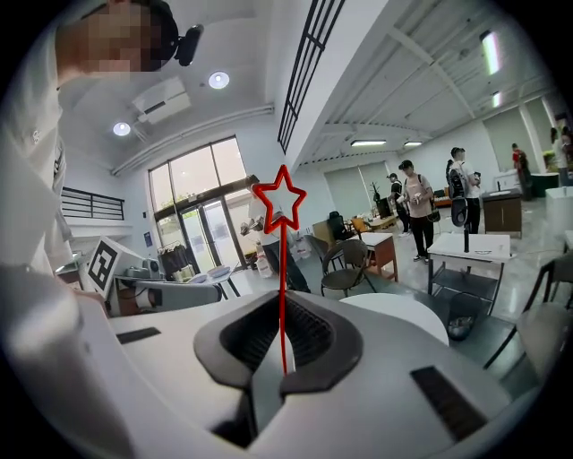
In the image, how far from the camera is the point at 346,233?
159.01 inches

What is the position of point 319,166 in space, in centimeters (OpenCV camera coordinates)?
(119.3, -200.9, 432.5)

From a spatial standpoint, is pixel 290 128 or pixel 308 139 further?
pixel 290 128

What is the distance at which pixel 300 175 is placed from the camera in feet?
13.83

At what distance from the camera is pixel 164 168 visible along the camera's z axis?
12.321 feet

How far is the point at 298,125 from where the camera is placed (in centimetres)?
232.7

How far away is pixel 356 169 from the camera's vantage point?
15.393 ft

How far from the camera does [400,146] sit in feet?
12.89

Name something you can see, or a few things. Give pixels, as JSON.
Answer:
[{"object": "star stick", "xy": [281, 268]}]

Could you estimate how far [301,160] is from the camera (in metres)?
3.16

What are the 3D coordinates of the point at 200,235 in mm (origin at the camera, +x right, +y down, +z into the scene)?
(-2723, 336, 4005)

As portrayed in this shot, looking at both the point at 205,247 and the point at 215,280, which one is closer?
the point at 215,280

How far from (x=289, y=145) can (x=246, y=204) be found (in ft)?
7.36

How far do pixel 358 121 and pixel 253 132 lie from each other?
331.6 centimetres

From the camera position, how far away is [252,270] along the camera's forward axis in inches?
152.39

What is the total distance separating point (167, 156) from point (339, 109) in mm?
5338

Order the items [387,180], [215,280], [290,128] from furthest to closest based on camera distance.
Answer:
[387,180] > [290,128] > [215,280]

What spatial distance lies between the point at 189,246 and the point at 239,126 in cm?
438.8
